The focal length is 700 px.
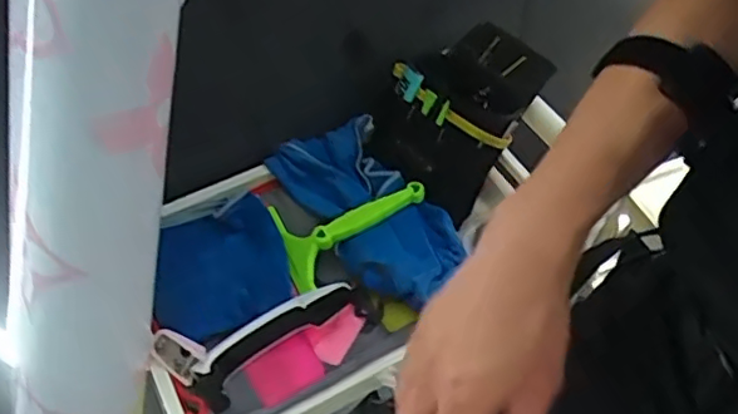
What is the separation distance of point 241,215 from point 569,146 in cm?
51.4

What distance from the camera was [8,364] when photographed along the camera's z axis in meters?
0.990

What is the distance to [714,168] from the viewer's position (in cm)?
38.8

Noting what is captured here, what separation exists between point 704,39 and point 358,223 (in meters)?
0.474

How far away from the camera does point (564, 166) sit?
38.4 centimetres

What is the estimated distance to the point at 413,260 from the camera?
78.4 cm

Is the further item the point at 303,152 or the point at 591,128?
the point at 303,152

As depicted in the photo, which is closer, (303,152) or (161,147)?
(161,147)

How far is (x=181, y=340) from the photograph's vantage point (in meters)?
0.736

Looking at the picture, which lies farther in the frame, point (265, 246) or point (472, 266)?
point (265, 246)

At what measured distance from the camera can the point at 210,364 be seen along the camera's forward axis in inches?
28.88

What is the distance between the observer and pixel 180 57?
1.502 feet

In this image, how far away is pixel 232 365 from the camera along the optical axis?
0.753m

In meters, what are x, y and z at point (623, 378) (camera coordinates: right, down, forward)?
(0.156, 0.105, 0.430)

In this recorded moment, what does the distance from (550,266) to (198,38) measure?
24.9 cm

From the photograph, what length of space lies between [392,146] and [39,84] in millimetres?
454

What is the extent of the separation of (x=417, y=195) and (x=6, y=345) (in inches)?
23.47

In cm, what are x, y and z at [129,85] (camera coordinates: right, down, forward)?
(-16.5, -8.4, 48.5)

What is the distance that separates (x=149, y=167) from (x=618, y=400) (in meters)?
0.427

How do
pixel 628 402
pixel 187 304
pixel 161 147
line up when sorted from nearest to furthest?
pixel 628 402 < pixel 161 147 < pixel 187 304

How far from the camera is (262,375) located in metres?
0.774

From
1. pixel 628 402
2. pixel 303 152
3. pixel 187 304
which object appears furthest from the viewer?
pixel 303 152

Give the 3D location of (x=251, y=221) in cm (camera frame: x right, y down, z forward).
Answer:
(-13.8, 1.7, 82.9)
